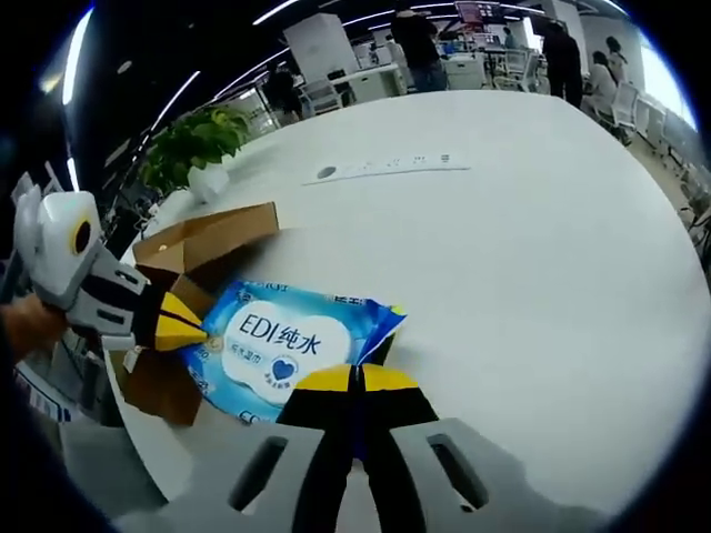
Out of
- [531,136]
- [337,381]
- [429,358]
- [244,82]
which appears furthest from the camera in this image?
[244,82]

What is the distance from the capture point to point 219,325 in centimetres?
17.1

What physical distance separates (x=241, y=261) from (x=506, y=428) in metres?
0.36

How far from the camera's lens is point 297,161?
0.52 metres

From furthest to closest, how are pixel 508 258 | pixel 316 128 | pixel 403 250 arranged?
pixel 316 128, pixel 403 250, pixel 508 258

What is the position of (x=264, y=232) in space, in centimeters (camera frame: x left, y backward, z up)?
(11.9, -28.9, 3.9)

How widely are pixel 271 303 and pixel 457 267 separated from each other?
16.3 centimetres

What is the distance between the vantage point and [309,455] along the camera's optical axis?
0.146 ft

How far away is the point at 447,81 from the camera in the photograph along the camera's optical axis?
1.87 metres

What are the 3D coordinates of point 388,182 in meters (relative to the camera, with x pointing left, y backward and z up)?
(-0.046, -0.321, 0.115)

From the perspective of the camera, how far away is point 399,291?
0.20m

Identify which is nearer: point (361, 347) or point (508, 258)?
point (361, 347)

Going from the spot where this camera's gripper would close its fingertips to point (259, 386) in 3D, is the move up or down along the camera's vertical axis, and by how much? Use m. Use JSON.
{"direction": "down", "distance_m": 0.029}

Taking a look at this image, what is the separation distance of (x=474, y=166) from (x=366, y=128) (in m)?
0.34

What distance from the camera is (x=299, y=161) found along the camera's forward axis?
0.51 meters

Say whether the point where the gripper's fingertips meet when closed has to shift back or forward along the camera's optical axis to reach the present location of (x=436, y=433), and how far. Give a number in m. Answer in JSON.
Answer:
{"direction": "back", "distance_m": 0.077}

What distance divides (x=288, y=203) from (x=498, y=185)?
32.5 centimetres

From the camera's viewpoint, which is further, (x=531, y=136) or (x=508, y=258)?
(x=531, y=136)

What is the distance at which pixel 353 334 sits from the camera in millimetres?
145

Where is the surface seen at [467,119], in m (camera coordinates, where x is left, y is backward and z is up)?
(-0.245, -0.404, 0.316)

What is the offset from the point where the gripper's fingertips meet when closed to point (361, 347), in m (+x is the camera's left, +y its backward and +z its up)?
(0.008, -0.010, 0.003)

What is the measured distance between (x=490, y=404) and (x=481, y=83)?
2.99 m

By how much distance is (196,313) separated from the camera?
0.20m

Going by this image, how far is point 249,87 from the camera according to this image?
431.7 centimetres

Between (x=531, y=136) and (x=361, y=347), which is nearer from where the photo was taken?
(x=361, y=347)

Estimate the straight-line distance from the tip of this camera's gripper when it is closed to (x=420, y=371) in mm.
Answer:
48

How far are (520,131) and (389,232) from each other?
367 millimetres
